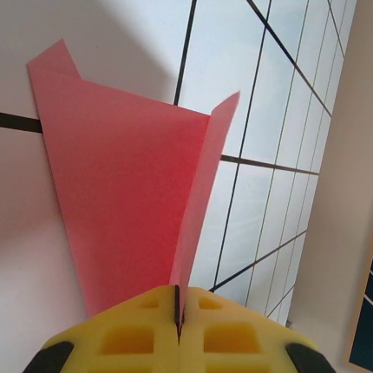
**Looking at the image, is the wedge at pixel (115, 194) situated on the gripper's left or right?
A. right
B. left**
B

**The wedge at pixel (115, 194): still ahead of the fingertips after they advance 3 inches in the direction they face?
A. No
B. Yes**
A

